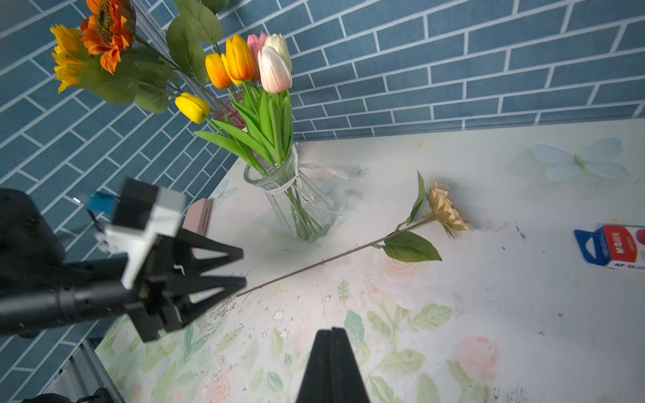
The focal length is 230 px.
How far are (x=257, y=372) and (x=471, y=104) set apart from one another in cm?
62.7

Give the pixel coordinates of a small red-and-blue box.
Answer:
[609,250]

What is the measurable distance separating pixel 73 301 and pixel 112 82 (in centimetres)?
31.7

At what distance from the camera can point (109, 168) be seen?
604mm

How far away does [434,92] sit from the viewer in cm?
48.2

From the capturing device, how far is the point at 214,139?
36.9cm

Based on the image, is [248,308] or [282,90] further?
[248,308]

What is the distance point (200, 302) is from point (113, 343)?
54.2 centimetres

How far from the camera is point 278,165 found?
0.361 meters

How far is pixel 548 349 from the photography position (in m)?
0.259

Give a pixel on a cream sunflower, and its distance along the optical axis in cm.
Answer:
(349,251), 42.8 cm

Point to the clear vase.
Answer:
(296, 206)

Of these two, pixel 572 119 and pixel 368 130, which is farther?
pixel 368 130

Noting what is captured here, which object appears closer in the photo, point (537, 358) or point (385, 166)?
point (537, 358)

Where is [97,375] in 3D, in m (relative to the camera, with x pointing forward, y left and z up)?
(0.518, 0.525, -0.354)

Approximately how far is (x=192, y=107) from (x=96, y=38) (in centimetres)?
12.6

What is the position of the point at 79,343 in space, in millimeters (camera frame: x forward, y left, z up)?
(596, 652, -328)

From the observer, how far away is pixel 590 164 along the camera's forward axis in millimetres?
354

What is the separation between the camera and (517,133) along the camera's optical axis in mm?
437

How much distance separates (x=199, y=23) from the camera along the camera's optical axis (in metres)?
0.445
